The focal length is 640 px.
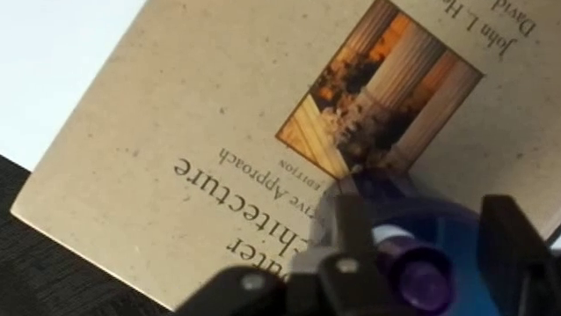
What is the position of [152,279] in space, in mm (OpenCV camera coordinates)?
(-53, 51, 270)

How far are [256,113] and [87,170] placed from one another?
0.07 metres

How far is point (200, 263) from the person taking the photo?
0.27m

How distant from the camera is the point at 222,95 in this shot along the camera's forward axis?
0.25 metres

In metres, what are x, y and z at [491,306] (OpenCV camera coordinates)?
(0.066, 0.047, 0.198)

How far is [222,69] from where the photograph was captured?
0.817 ft

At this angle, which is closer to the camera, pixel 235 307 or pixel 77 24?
pixel 235 307

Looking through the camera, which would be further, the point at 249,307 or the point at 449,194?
the point at 449,194

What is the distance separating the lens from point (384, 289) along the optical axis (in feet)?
0.39

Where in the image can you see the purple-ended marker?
(426,286)

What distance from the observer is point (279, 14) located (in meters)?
0.24

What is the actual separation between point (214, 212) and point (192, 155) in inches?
0.99

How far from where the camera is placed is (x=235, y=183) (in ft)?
0.85

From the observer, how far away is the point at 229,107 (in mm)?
253

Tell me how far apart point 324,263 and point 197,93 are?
13.8cm

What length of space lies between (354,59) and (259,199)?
0.07 meters

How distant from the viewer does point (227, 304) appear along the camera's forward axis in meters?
0.11

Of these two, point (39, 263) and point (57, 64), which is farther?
point (39, 263)
